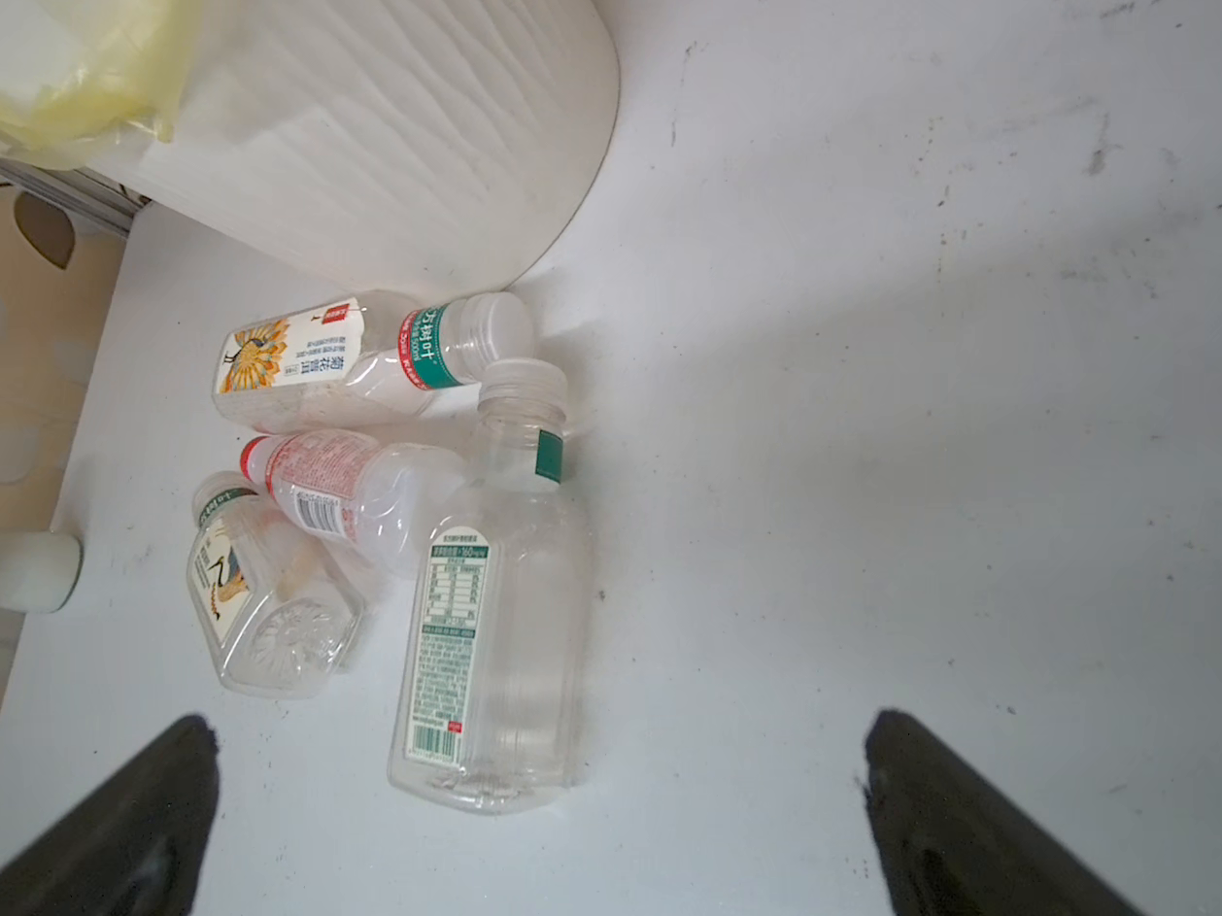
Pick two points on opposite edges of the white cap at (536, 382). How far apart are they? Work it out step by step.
Physical span ≈ 3.8 cm
Opposite edges: (482, 378), (567, 385)
Span in the image = √((567 - 482)² + (385 - 378)²) = 85 px
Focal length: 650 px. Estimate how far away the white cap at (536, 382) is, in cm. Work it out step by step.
Distance = focal length · physical span / span in the image = 650 · 3.8 / 85 = 29.1 cm
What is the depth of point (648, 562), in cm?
26.9
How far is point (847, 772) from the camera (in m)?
0.208
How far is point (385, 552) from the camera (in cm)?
27.9
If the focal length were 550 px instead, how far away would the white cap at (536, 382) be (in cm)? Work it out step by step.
Distance = focal length · physical span / span in the image = 550 · 3.8 / 85 = 24.6 cm
